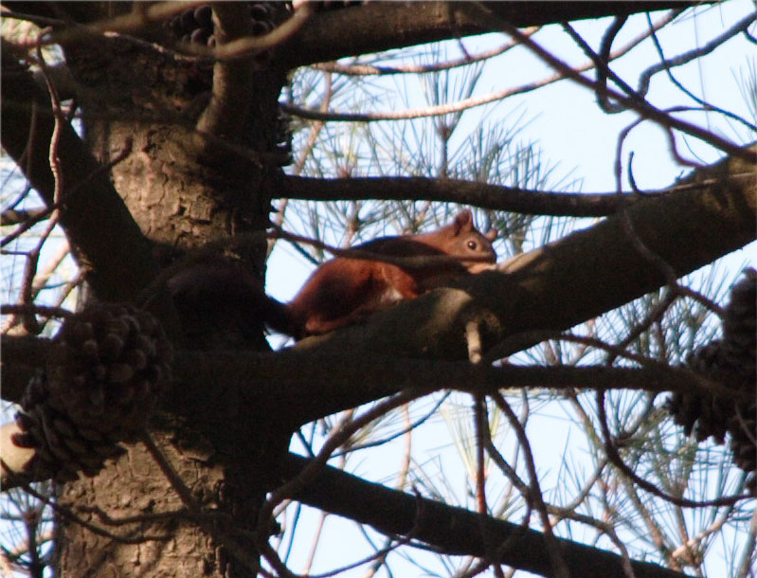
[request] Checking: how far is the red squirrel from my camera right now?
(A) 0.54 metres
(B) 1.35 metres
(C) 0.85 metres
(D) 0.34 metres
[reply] (B)
